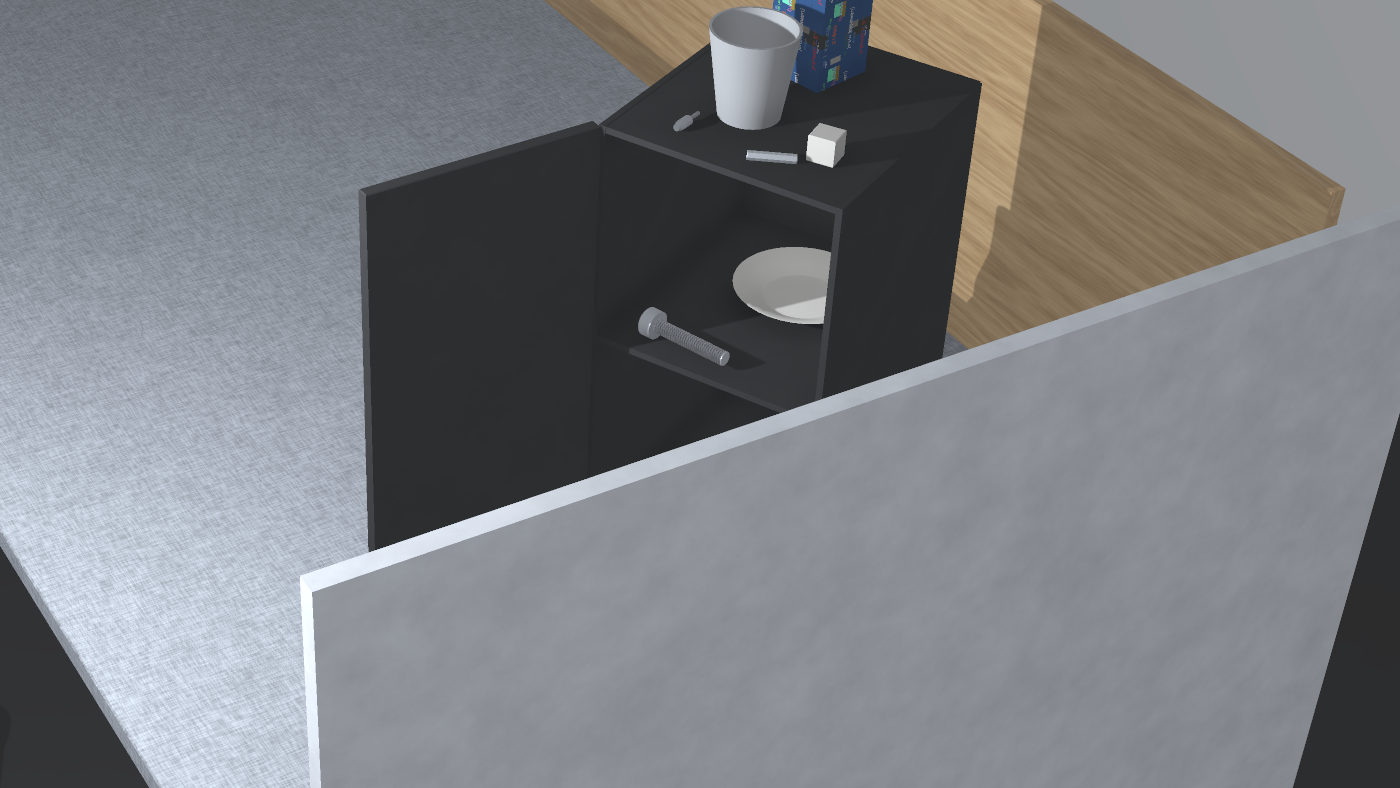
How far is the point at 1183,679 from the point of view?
93.98 inches

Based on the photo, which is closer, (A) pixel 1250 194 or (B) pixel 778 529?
(B) pixel 778 529

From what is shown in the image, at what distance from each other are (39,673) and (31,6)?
1.018 m

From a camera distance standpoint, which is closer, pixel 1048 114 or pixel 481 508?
pixel 481 508

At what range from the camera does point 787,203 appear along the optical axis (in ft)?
8.634

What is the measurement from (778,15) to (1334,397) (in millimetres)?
645

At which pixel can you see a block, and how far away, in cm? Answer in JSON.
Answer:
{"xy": [826, 145], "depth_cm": 226.0}

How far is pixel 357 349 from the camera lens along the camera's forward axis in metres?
2.842

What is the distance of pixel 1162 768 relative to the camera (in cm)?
245.9

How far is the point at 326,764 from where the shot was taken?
1.762 metres

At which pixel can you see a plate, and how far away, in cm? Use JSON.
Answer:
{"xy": [785, 283], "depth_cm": 254.5}

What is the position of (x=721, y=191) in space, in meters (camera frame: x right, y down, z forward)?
(0.023, -0.220, 2.600)

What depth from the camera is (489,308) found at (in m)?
2.346

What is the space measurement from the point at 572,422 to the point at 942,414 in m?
0.647

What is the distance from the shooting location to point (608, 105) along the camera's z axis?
3.361 metres

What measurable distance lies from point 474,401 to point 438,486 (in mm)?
100

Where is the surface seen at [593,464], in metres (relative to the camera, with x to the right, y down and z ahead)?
(-0.114, 0.075, 2.553)

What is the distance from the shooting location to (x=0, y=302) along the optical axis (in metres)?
2.877

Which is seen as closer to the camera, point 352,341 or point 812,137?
point 812,137
